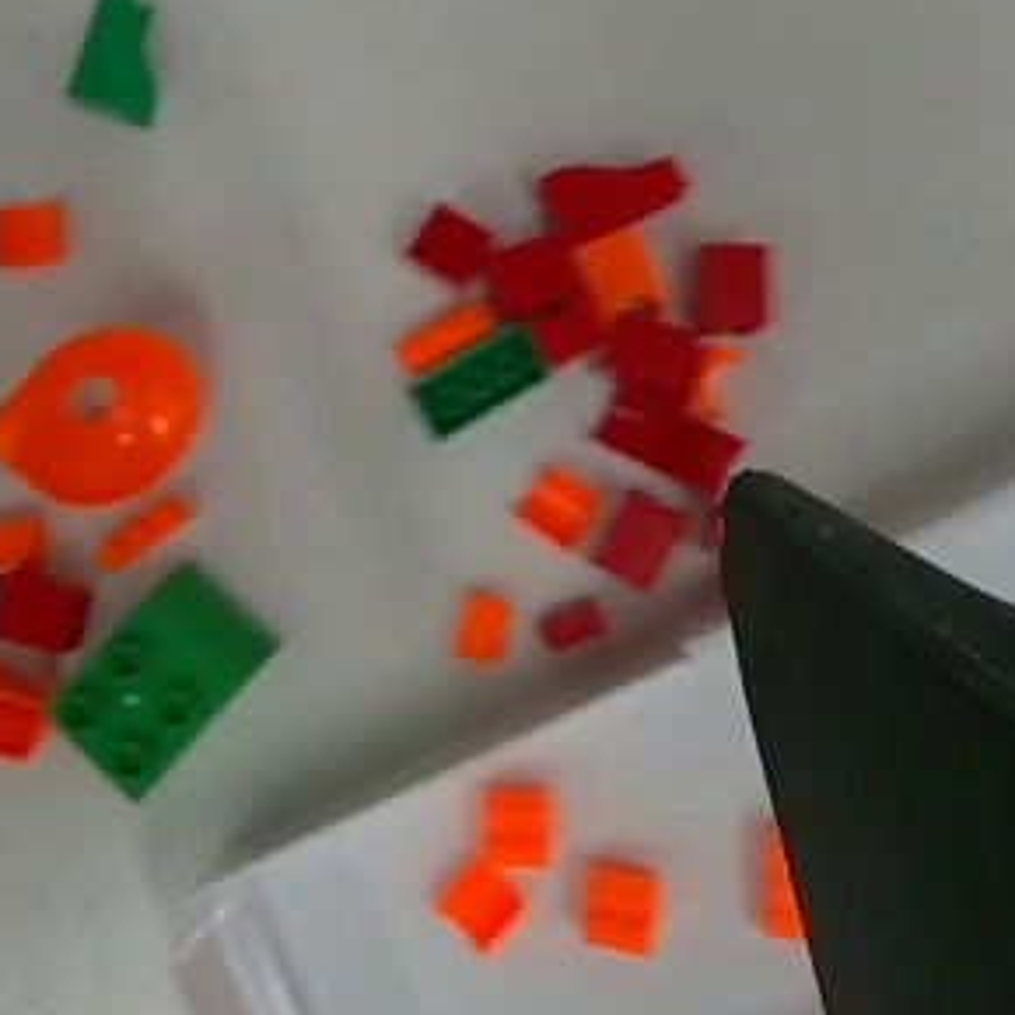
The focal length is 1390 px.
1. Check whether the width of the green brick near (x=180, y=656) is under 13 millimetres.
nope
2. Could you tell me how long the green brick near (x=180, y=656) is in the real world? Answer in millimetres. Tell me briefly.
48 millimetres, roughly.
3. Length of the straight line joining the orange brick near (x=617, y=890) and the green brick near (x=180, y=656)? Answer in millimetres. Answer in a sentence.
It comes to 114 millimetres.
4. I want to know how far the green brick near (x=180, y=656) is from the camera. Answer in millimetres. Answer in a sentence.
The green brick near (x=180, y=656) sits about 323 millimetres away.
